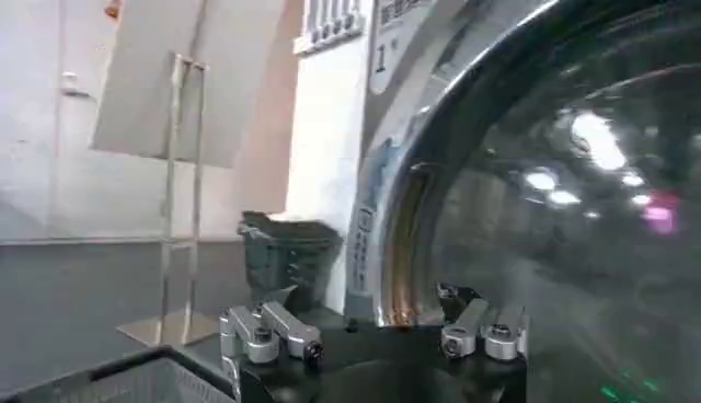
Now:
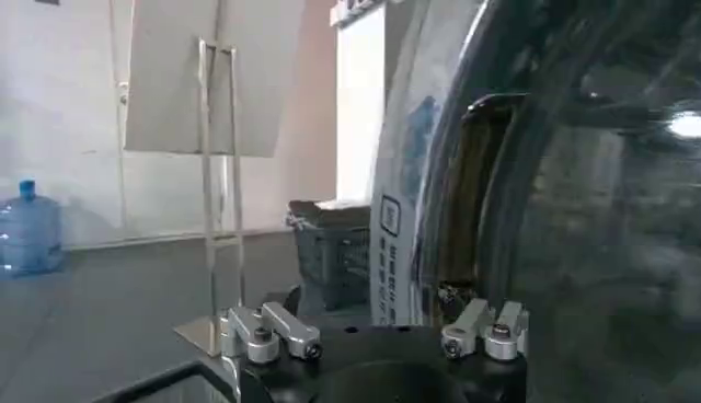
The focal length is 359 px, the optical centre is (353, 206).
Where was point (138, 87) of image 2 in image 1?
[113, 91]
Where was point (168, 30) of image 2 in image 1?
[148, 42]
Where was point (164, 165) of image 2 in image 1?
[105, 164]
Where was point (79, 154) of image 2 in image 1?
[6, 143]
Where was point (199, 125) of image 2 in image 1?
[167, 132]
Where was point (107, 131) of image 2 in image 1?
[44, 123]
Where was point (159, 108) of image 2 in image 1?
[130, 113]
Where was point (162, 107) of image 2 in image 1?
[133, 113]
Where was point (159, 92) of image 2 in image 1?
[132, 98]
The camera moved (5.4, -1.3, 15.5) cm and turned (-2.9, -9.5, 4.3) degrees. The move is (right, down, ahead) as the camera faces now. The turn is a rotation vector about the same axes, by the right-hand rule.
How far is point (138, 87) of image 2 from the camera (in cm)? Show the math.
Same point in image 1: (113, 91)
Lens distortion: small
Corrected for the turn = (113, 91) rotated by (2.9, 9.5, -4.3) degrees = (181, 97)
Parallax in x = 181 - 138 = 43 px
Pixels from centre = 181 - 353 = -172 px
Depth = (focal length * move right - pixels from centre * move ahead) / parallax = (359 * 5.4 - (-172) * 15.5) / 43 = (1938.6 - (-2666)) / 43 = 4604.6 / 43 = 107.1 cm
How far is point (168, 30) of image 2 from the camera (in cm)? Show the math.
Same point in image 1: (148, 42)
Lens distortion: small
Corrected for the turn = (148, 42) rotated by (2.9, 9.5, -4.3) degrees = (206, 46)
Parallax in x = 206 - 168 = 38 px
Pixels from centre = 206 - 353 = -147 px
Depth = (focal length * move right - pixels from centre * move ahead) / parallax = (359 * 5.4 - (-147) * 15.5) / 38 = (1938.6 - (-2278.5)) / 38 = 4217.1 / 38 = 111.0 cm
